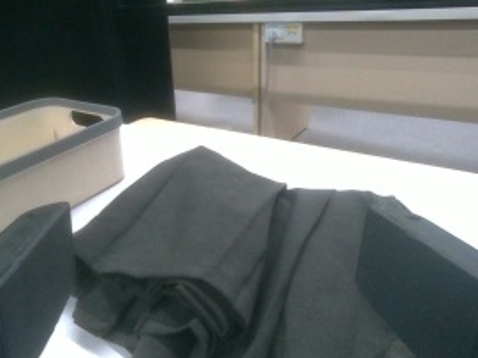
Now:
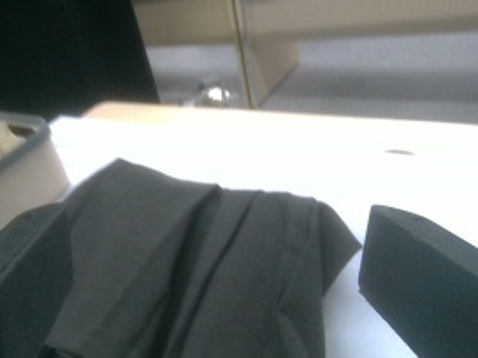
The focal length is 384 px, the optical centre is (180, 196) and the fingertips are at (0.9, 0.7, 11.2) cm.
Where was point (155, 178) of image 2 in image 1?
[237, 165]
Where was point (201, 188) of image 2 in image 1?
[275, 184]
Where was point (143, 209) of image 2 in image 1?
[233, 186]
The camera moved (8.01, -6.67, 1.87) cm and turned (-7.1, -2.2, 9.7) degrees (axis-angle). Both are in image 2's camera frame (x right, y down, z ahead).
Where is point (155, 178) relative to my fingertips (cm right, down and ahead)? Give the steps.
Match in image 1: (237, 165)
Lens distortion: small
With the camera's turn undone = (237, 165) rotated by (7.1, 2.2, -9.7) degrees = (243, 105)
Parallax in x = 243 - 155 = 88 px
Pixels from centre = 243 - 180 = 63 px
Depth = (focal length · move right - pixels from centre · move ahead) / parallax = (384 · 8.01 - 63 · 1.87) / 88 = (3075.84 - 117.81) / 88 = 2958.03 / 88 = 33.6 cm
Right of the camera = (x - centre x) · depth / focal length = (155 - 180) · 33.6 / 384 = -2.2 cm
Down from the camera = (y - centre y) · depth / focal length = (178 - 196) · 33.6 / 384 = -1.6 cm
Offset = (right, down, depth) - fingertips = (-2.2, -1.6, 33.6) - (0.9, 0.7, 11.2) = (-3.1, -2.3, 22.4) cm
Would closing now pinch that exact spot? no
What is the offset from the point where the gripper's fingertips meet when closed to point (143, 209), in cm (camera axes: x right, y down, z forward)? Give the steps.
Match in image 1: (233, 186)
Lens distortion: small
With the camera's turn undone = (233, 186) rotated by (7.1, 2.2, -9.7) degrees = (242, 128)
Parallax in x = 242 - 143 = 99 px
Pixels from centre = 242 - 180 = 62 px
Depth = (focal length · move right - pixels from centre · move ahead) / parallax = (384 · 8.01 - 62 · 1.87) / 99 = (3075.84 - 115.94) / 99 = 2959.9 / 99 = 29.9 cm
Right of the camera = (x - centre x) · depth / focal length = (143 - 180) · 29.9 / 384 = -2.9 cm
Down from the camera = (y - centre y) · depth / focal length = (209 - 196) · 29.9 / 384 = 1.0 cm
Offset = (right, down, depth) - fingertips = (-2.9, 1.0, 29.9) - (0.9, 0.7, 11.2) = (-3.8, 0.3, 18.7) cm
Would closing now pinch that exact spot? no
